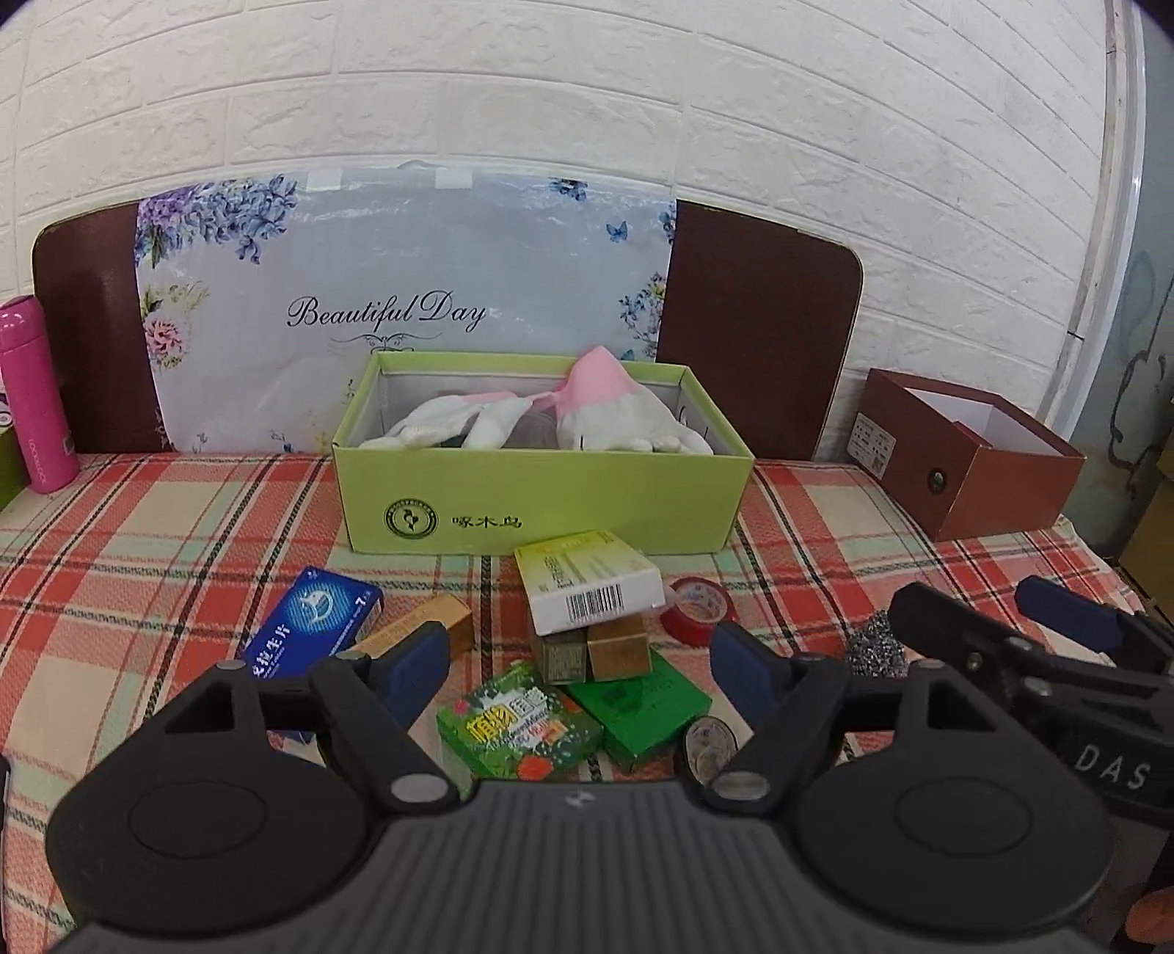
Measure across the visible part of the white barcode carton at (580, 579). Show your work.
True size ~ 6.6 cm
Opposite edges: (526, 593), (651, 563)
Size in pixels = sqrt((651 - 526)**2 + (593 - 563)**2) = 129 px
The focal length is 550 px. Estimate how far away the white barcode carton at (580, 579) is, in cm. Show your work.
Depth = focal length * true size / size in pixels = 550 * 6.6 / 129 = 28.1 cm
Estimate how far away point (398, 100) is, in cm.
34.2
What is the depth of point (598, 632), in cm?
27.3
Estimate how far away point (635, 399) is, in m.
0.429
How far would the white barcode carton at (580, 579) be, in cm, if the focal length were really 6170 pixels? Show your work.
Depth = focal length * true size / size in pixels = 6170 * 6.6 / 129 = 315.7 cm
